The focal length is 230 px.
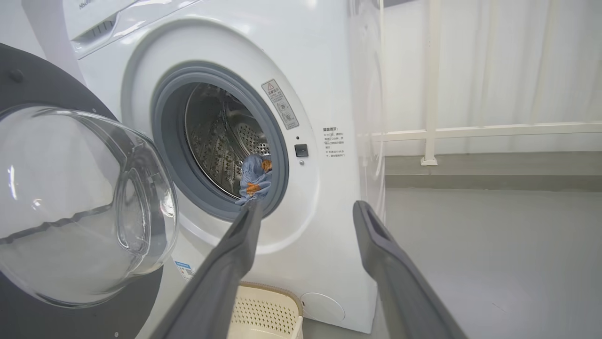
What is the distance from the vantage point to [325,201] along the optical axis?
1.336ft

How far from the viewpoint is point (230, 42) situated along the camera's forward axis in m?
0.36

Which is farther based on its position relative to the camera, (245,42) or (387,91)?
(387,91)

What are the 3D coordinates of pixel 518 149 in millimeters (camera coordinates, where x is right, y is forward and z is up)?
(1094, 1102, 189)

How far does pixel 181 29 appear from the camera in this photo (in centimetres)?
37.1

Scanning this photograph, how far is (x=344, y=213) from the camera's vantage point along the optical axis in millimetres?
402

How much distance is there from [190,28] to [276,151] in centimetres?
23.8

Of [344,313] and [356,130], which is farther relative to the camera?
[344,313]

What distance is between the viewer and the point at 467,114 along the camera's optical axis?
3.611 ft

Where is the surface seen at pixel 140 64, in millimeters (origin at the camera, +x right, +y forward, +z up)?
(-307, 443, 241)

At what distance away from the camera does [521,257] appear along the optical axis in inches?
26.04

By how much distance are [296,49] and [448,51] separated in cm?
108.9

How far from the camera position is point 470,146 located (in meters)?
1.18

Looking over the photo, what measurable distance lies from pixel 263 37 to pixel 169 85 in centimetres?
23.5

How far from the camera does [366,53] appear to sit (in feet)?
1.27

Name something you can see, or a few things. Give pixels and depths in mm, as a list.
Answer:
- drum (221,141): 840 mm
- basket (277,301): 562 mm

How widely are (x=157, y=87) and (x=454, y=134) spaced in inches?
48.60

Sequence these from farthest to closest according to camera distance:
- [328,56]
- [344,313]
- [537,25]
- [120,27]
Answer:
[537,25] → [344,313] → [120,27] → [328,56]
